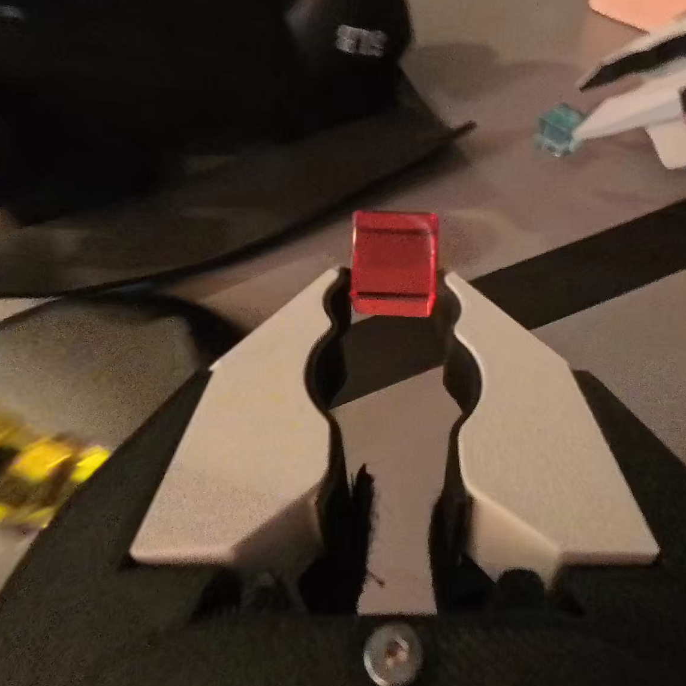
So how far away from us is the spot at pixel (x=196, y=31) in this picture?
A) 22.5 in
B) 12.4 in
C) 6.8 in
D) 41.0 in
B
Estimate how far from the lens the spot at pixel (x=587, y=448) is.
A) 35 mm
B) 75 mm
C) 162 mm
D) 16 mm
B
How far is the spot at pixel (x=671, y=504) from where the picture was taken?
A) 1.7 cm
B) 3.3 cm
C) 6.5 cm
C
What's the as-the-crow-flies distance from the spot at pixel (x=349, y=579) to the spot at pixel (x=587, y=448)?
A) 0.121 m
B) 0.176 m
B
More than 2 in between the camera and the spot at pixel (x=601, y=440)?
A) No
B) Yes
B
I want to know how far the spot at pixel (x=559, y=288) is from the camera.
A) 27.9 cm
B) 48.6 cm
A
